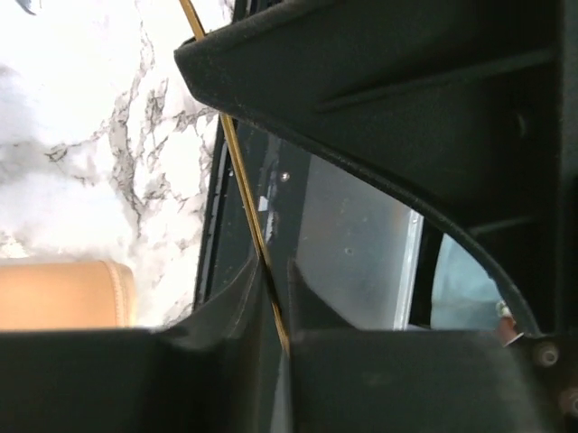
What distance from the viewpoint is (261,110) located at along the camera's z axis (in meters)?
0.089

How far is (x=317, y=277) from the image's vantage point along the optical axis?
47.6 cm

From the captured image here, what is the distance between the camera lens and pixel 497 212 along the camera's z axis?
91mm

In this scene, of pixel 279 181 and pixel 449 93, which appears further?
pixel 279 181

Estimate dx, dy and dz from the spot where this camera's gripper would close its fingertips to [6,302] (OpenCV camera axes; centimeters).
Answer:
(-14.7, 2.6, 4.0)

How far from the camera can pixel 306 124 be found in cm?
8.9

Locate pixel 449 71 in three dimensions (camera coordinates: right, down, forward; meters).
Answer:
(0.034, -0.032, 0.075)

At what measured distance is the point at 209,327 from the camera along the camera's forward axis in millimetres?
75

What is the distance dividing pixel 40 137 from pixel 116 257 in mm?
94

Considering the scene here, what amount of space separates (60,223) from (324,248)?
1.061 ft

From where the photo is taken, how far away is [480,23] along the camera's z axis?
0.072 m

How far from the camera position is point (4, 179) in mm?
202

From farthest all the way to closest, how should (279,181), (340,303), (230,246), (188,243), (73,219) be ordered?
1. (340,303)
2. (279,181)
3. (230,246)
4. (188,243)
5. (73,219)

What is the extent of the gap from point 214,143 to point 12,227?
16.5cm

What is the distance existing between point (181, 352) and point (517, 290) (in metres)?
0.095

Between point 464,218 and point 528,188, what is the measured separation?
0.016 meters

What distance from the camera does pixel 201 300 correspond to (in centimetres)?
32.9

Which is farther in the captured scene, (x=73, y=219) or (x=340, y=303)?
(x=340, y=303)

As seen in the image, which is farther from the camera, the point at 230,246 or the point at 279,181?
the point at 279,181

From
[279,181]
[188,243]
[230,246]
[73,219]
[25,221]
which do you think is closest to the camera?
[25,221]

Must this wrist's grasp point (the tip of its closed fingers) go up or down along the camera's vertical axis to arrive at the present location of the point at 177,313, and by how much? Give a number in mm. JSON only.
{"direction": "down", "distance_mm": 62}

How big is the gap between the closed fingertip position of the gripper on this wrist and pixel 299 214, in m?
0.281

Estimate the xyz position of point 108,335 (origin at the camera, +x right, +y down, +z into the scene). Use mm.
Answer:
(-17, 11, 33)

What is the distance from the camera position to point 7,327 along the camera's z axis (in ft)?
0.621

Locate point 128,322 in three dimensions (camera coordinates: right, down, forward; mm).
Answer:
(-109, 68, 235)

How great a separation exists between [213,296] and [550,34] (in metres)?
0.320

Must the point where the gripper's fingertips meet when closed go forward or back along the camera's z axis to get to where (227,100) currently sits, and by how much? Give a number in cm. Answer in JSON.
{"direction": "back", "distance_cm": 6.0}
